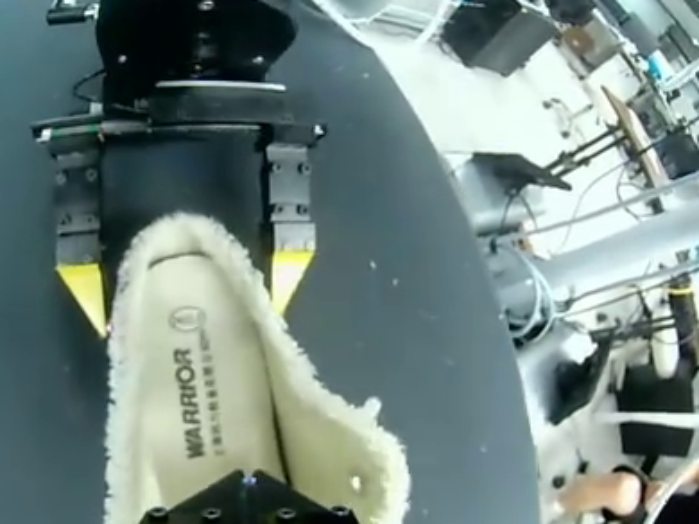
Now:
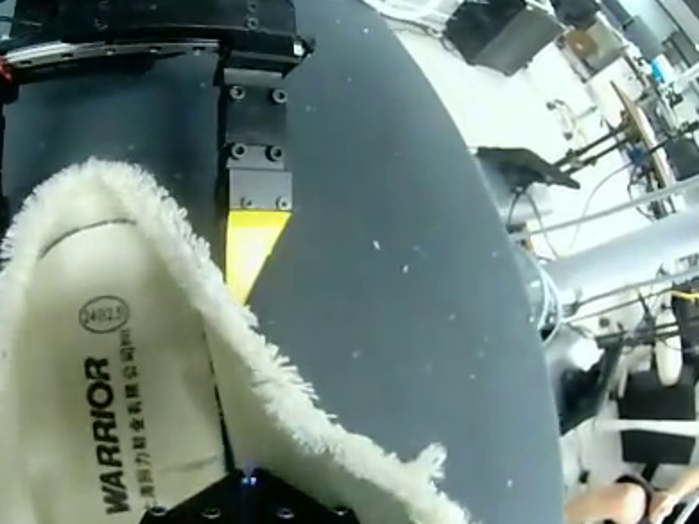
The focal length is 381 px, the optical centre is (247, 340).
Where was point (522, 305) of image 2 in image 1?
[495, 311]
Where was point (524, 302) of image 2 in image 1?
[496, 308]
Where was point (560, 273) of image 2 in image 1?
[552, 272]
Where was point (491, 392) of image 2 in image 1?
[470, 381]
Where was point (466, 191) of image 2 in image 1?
[450, 216]
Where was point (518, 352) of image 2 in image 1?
[493, 352]
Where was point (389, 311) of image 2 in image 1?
[385, 319]
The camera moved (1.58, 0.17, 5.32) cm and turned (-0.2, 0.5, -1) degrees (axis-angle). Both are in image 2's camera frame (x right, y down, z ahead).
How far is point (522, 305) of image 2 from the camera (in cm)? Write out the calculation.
Match in image 1: (495, 311)
Lens distortion: too large to triangulate
Estimated depth ≈ 19.7 cm
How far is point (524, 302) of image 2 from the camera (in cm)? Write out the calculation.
Match in image 1: (496, 308)
Lens distortion: too large to triangulate
Estimated depth ≈ 19.8 cm
